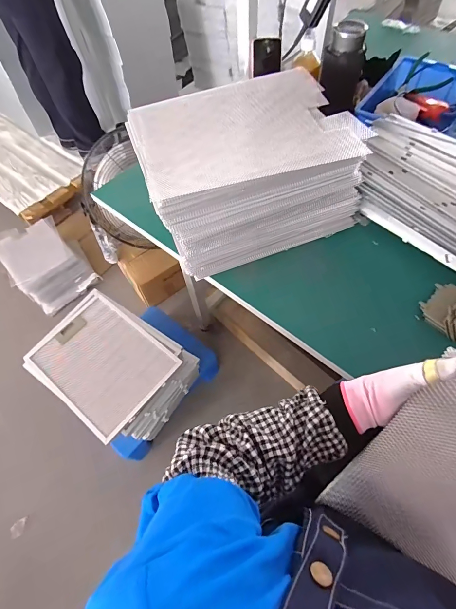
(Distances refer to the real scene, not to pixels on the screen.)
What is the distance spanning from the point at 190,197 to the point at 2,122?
2.12 meters

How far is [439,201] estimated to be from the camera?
56.2 centimetres

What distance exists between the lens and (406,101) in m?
0.73

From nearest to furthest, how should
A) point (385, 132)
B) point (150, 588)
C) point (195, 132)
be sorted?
point (150, 588)
point (195, 132)
point (385, 132)

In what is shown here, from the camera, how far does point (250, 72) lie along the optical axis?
71.6 cm

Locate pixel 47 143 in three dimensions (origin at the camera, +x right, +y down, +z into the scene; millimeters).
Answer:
(-1016, -903, 1807)

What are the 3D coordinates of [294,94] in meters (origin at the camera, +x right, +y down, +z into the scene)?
(0.121, -0.383, 0.585)

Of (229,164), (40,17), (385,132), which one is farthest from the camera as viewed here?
(40,17)

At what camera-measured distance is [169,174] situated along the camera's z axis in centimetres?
48.1

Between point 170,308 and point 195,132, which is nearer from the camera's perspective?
point 195,132

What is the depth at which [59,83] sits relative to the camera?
4.494ft

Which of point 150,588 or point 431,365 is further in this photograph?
point 431,365

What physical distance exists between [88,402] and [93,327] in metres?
0.20

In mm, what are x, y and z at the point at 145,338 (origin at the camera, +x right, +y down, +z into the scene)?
(-229, 93, 891)

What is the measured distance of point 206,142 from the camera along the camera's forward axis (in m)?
0.52

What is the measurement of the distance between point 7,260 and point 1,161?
2.265 ft

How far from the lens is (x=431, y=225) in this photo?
54.7 cm

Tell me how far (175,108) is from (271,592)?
2.106 ft

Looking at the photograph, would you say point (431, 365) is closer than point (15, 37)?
Yes

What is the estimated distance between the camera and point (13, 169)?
1.71 m

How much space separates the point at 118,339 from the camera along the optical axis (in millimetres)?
875

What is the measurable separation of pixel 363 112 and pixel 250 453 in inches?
28.75

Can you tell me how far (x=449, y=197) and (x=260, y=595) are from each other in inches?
24.79
